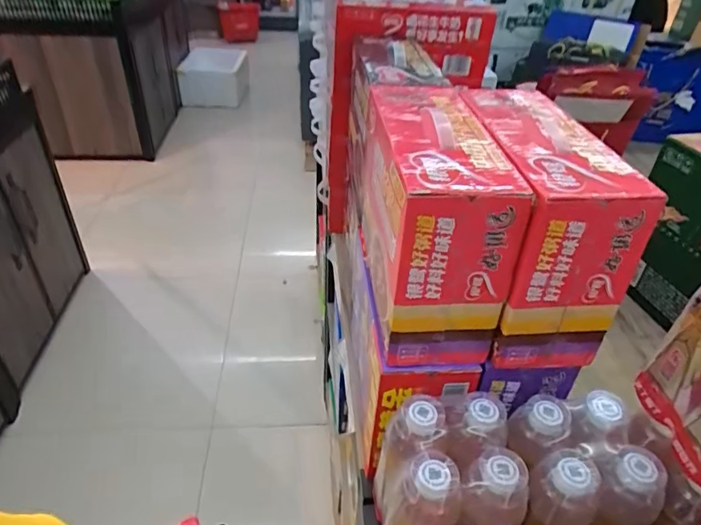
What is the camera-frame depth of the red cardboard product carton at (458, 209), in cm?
55.8
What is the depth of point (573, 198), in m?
0.481
